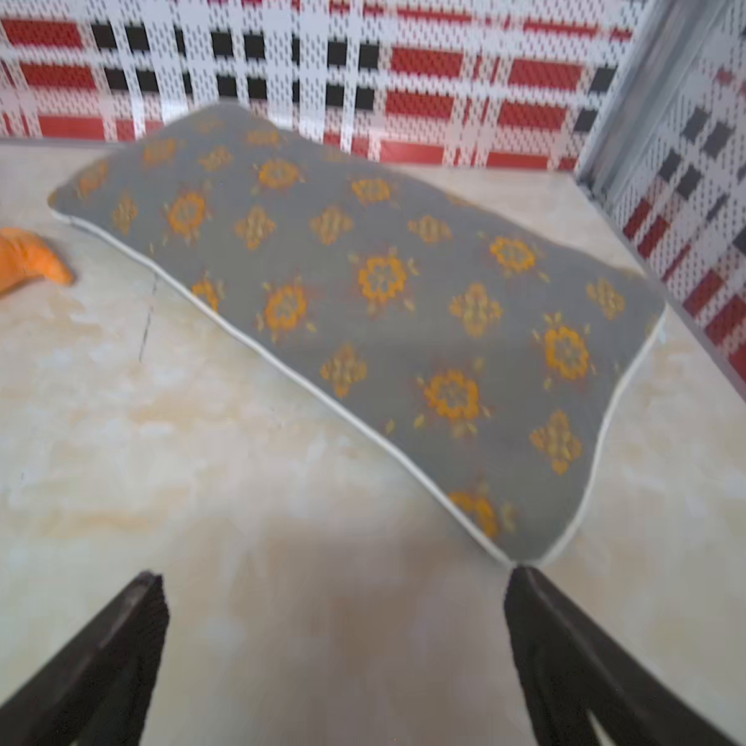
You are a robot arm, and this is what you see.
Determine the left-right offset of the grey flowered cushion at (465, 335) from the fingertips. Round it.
6cm right
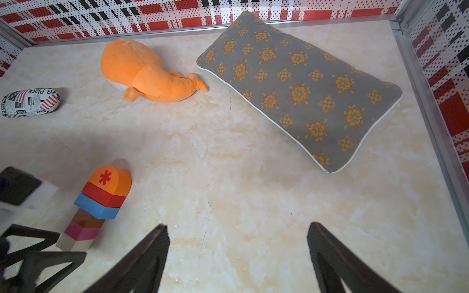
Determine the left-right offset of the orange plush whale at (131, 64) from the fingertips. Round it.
22cm left
